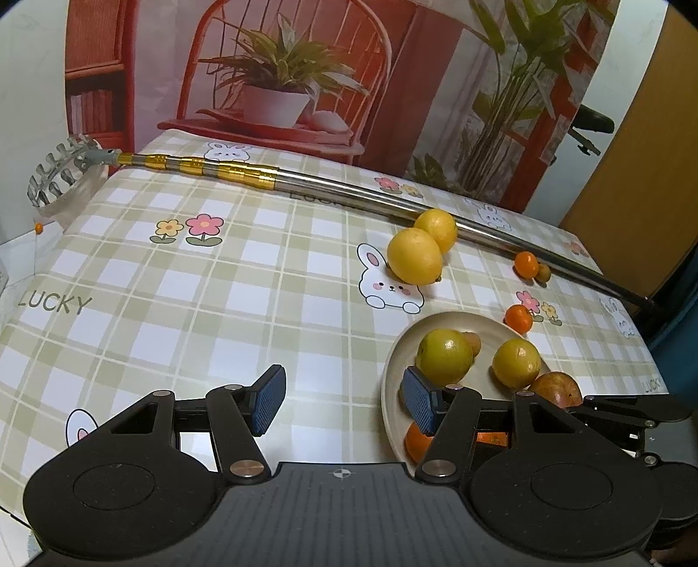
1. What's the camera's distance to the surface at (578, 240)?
64 centimetres
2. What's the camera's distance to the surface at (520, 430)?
7 centimetres
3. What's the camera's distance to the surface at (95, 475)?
5 centimetres
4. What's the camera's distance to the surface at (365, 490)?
5 centimetres
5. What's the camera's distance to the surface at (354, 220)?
40 centimetres
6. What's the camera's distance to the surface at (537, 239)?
54 centimetres
